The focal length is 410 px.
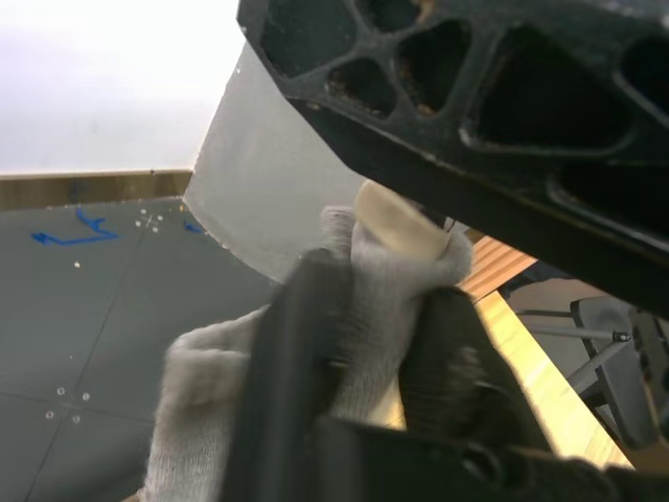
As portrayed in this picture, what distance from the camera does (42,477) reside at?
0.663 meters

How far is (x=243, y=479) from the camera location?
0.207ft

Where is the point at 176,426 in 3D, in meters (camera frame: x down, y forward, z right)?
(0.033, 0.077, -0.030)

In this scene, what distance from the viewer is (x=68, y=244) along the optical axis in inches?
34.78

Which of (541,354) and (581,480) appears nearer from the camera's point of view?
(581,480)

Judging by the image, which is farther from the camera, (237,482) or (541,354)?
(541,354)

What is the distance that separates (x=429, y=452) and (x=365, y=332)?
0.097ft

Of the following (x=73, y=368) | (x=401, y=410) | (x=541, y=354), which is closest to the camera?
(x=401, y=410)

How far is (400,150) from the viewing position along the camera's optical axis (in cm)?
5.7

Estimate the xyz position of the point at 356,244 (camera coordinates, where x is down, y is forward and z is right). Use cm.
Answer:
(-0.2, 8.3, 0.5)

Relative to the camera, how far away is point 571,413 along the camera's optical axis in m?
0.393

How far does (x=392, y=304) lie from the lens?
0.077m

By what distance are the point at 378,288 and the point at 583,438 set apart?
412 millimetres

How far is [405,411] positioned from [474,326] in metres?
0.020

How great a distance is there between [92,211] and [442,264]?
105.1 centimetres

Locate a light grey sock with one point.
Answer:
(237, 378)

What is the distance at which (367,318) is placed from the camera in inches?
2.99

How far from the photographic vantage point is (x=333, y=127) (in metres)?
0.062
